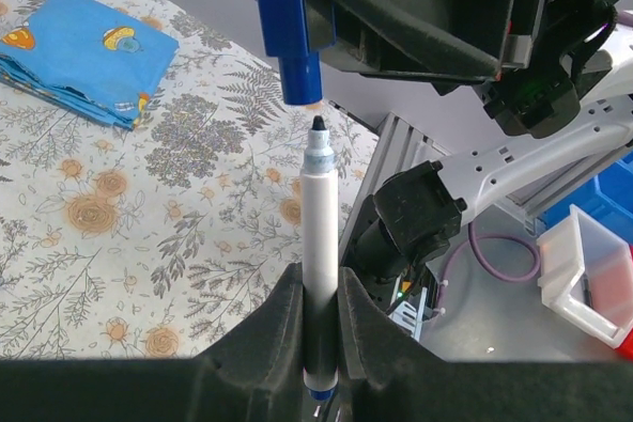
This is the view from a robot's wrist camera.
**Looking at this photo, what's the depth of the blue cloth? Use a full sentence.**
The blue cloth is at a depth of 0.509 metres.

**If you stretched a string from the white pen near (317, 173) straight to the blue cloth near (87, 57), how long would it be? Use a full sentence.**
The straight-line distance between the white pen near (317, 173) and the blue cloth near (87, 57) is 0.512 metres.

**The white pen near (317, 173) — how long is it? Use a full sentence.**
Measured along its longest side, the white pen near (317, 173) is about 0.073 metres.

